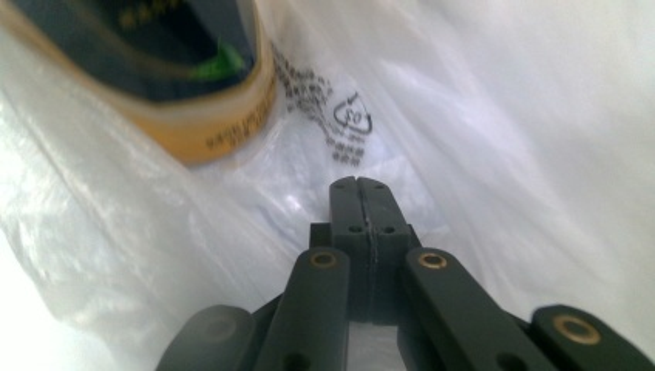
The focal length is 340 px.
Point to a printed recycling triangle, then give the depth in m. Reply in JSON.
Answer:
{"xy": [352, 116], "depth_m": 0.137}

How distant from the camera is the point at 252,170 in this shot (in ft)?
0.445

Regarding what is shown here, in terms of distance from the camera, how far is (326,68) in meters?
0.143

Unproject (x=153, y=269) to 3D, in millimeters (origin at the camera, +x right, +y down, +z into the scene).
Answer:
(-62, 30, 119)

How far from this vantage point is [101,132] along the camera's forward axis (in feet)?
0.430

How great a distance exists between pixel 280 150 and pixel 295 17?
0.060 metres

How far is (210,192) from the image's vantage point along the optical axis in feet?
0.425

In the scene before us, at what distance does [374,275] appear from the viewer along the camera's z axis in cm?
8.0

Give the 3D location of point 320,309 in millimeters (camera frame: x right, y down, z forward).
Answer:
(-1, 21, 57)

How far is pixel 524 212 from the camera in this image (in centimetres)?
13.6

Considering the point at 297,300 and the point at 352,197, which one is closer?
the point at 297,300

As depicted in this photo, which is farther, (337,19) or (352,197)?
(337,19)

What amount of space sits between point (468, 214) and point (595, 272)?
5.1 centimetres

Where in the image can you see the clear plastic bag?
[481, 116]

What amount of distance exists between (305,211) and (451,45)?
10.0cm

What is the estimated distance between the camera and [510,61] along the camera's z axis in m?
0.152

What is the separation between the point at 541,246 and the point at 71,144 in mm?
190

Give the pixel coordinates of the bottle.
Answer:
(166, 70)

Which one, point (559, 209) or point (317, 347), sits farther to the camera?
point (559, 209)

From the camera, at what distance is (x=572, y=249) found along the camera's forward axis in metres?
0.132
